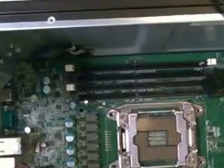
Q: Compared with point x=120, y=71, is point x=40, y=19 closer to the camera? Reply YES or NO.
A: YES
Q: What's the depth to point x=146, y=95? Use millimeters.
A: I'd estimate 359 millimeters.
Q: What's the depth of point x=96, y=90 in this frame? Use millimeters.
A: About 359 millimeters.
Q: What's the distance to point x=79, y=153 from the camera position? Use millimeters.
A: Roughly 355 millimeters.
Q: How far off is point x=122, y=47 from whoever took this picture? Use millimeters.
A: Maybe 342 millimeters.
